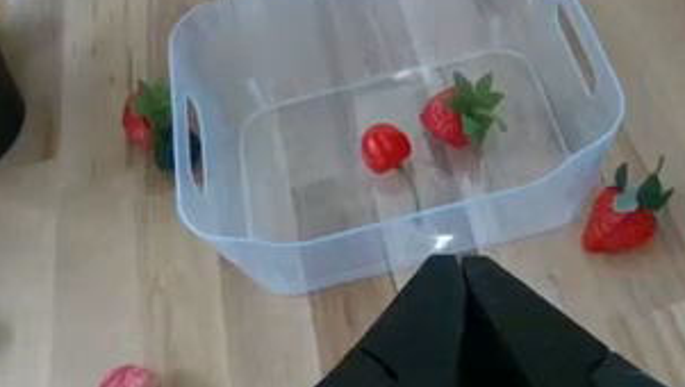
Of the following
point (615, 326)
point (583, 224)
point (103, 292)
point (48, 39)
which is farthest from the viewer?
point (48, 39)

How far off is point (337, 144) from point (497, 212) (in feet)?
0.36

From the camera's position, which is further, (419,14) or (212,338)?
(419,14)

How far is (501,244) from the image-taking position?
36.1 centimetres

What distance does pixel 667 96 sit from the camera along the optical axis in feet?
1.25

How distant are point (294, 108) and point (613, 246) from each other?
0.19 m

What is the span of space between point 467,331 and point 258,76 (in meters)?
0.38

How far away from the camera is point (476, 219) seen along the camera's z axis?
340 mm

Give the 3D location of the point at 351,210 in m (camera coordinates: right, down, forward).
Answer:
(0.006, 0.009, 0.387)

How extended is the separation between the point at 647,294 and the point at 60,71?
1.229 ft

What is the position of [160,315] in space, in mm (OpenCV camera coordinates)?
(-90, 60, 379)

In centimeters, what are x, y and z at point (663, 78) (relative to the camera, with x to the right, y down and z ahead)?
(17.6, -6.3, 38.9)

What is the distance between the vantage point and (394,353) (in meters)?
0.07

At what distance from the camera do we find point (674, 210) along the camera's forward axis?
0.35 metres

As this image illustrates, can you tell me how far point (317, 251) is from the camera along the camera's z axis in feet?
1.09

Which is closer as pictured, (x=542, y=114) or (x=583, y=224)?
(x=583, y=224)

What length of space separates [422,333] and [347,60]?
0.37 meters

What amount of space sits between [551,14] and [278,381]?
25.7 centimetres

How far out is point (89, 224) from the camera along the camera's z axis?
0.42m

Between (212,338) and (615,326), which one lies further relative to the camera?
(212,338)

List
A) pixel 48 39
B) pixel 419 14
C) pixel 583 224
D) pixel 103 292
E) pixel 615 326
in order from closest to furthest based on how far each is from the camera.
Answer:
pixel 615 326 < pixel 583 224 < pixel 103 292 < pixel 419 14 < pixel 48 39

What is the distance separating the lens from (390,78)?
16.80 inches

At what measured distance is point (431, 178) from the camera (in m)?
0.39
